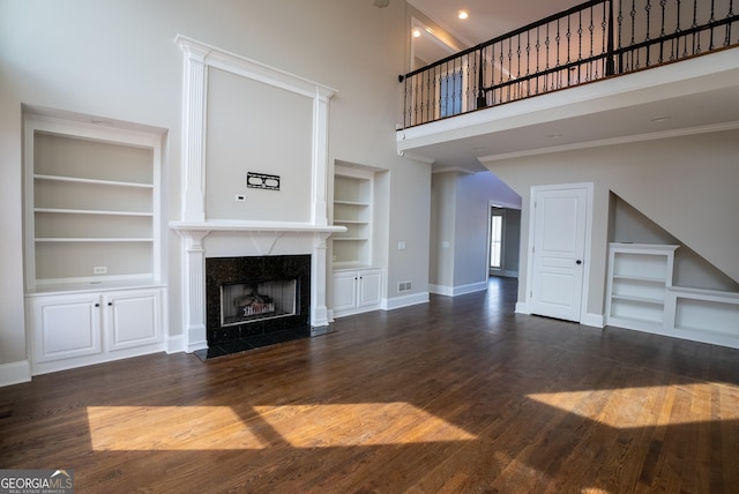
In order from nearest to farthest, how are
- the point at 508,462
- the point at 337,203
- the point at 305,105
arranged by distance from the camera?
the point at 508,462, the point at 305,105, the point at 337,203

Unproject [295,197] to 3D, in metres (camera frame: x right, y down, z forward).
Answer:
(-1.02, -0.67, 4.89)

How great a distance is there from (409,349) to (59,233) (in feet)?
13.1

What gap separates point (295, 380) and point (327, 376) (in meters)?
0.31

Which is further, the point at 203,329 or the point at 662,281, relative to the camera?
the point at 662,281

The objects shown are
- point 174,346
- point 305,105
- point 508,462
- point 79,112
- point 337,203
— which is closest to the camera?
point 508,462

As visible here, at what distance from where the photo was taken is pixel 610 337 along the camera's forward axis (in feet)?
15.9

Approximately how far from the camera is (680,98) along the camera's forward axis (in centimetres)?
350

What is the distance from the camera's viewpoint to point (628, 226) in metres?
5.53

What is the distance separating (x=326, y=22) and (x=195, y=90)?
2.29 m

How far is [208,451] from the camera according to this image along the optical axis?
7.36ft

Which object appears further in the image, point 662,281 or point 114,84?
point 662,281

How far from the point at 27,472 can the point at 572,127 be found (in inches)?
233

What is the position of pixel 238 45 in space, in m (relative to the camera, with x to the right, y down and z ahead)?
(-1.56, -2.40, 4.23)

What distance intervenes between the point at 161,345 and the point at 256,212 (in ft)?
6.11

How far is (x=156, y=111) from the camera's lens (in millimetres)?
3703

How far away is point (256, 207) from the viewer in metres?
4.52

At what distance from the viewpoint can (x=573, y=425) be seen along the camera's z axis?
2.63 metres

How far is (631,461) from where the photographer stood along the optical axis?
88.1 inches

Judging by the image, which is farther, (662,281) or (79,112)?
(662,281)

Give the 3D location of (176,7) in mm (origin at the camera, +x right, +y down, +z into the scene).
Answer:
(-2050, -2540, 3770)

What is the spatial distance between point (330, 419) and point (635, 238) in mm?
5395

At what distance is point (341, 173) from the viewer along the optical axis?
19.2 ft
